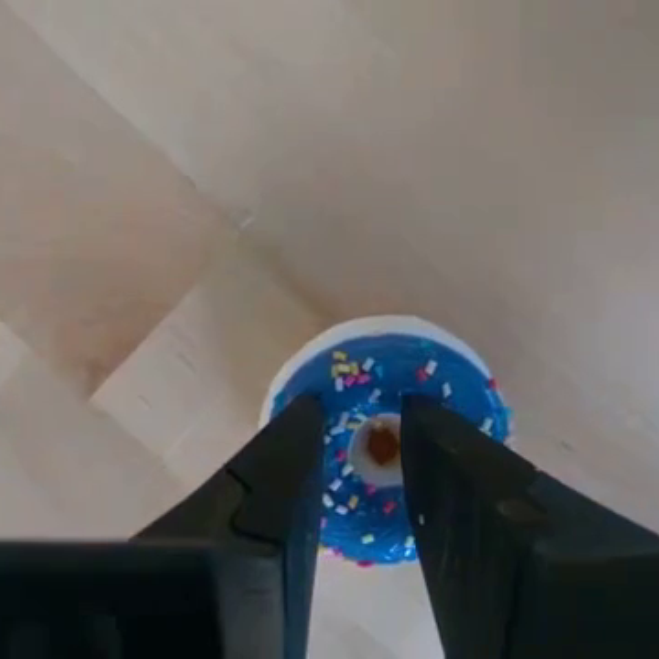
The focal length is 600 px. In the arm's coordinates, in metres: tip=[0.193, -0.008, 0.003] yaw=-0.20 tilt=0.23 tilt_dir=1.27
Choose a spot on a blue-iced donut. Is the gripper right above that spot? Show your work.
Blue-iced donut: at (388, 449)
Going straight down, the gripper lands at: (369, 428)
Offset right in the image ≈ 0.003 m
Offset up in the image ≈ -0.004 m
Image right, in the arm's axes = (cos(yaw), sin(yaw)) = (cos(-0.20), sin(-0.20)) = (0.980, -0.199)
Image up, in the arm's axes = (-sin(yaw), cos(yaw)) = (0.199, 0.980)
Move = offset right × image right + offset up × image up = 0.003 × (0.980, -0.199) + (-0.004) × (0.199, 0.980) = (0.002, -0.005) m
New position = tip + move = (0.193, -0.008) + (0.002, -0.005) = (0.195, -0.013) m
Length of the move = √(0.002² + (-0.005)²) = 0.005 m
Lined up (within 0.02 m)? 0.005 < 0.02, so yes
